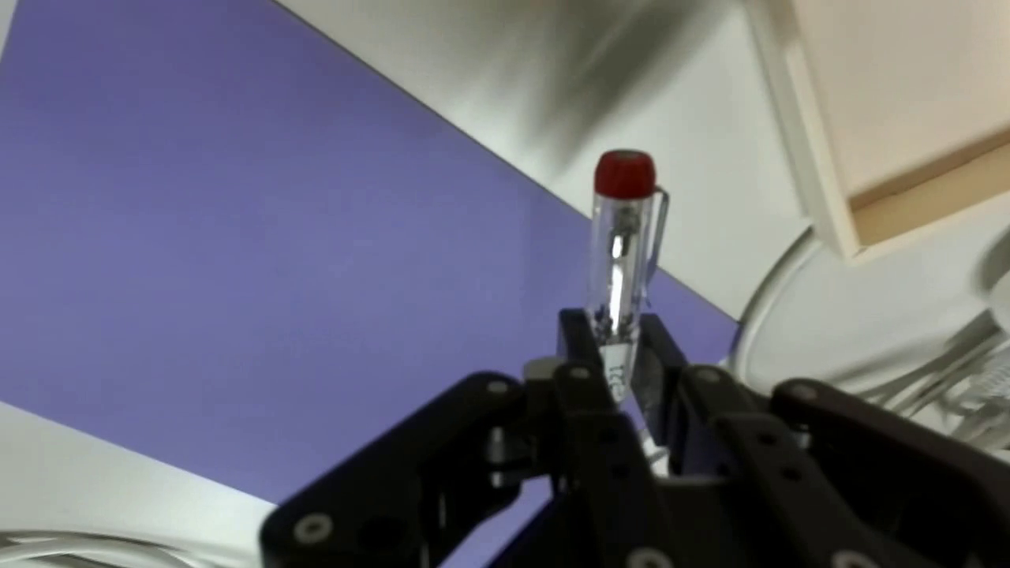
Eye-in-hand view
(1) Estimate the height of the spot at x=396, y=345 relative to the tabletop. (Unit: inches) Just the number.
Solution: 0.0
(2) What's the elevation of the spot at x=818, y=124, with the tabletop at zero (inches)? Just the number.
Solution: 0.8
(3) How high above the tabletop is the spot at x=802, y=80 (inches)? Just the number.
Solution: 0.6
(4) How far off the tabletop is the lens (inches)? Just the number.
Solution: 9.1
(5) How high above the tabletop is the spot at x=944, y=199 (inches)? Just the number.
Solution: 0.9
